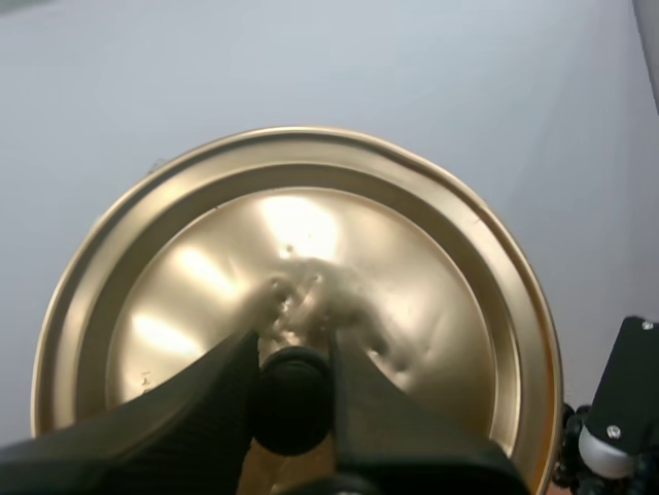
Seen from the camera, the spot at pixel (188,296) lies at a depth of 14.3 cm.
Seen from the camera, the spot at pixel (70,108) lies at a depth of 36.1 cm.
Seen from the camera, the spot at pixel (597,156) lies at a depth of 56.8 cm.
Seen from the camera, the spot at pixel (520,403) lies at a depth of 13.0 cm.
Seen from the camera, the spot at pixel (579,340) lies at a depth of 59.9 cm.
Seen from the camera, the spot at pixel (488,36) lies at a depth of 48.9 cm.
